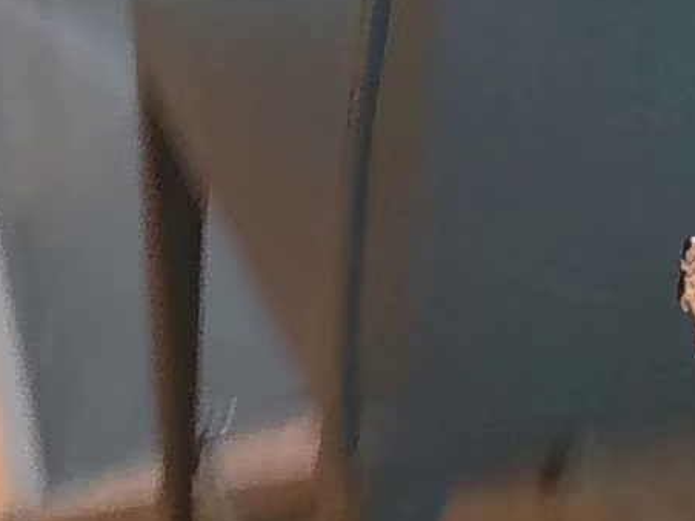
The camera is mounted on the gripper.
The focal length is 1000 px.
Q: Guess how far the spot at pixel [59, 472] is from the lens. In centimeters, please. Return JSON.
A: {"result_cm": 102.1}
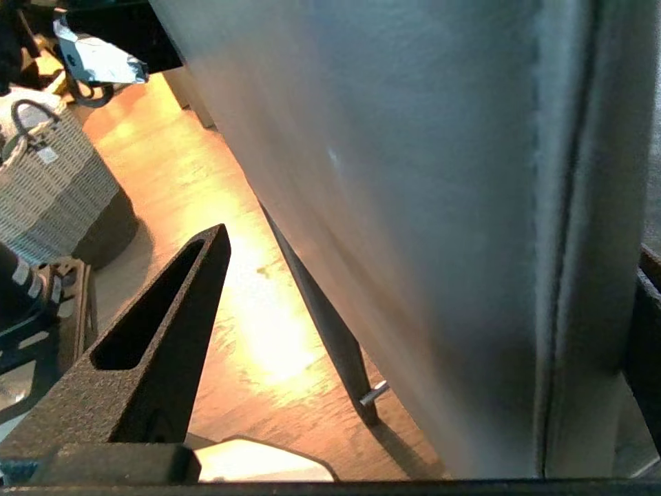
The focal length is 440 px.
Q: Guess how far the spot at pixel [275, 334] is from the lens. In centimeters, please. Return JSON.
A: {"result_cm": 98.1}
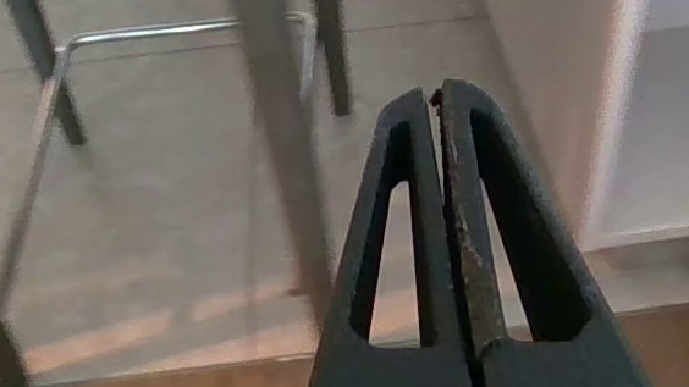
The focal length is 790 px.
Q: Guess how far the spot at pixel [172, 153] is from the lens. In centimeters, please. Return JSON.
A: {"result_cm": 110.2}
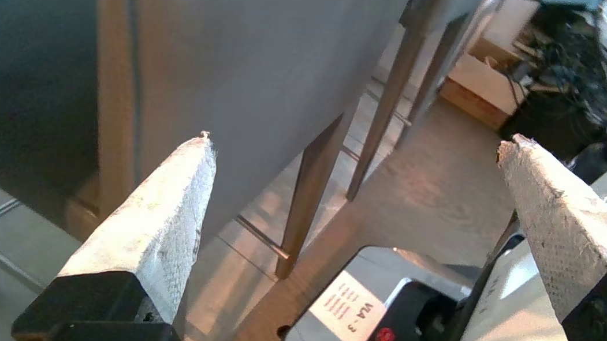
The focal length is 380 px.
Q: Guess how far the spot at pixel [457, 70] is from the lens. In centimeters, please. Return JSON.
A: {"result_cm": 149.9}
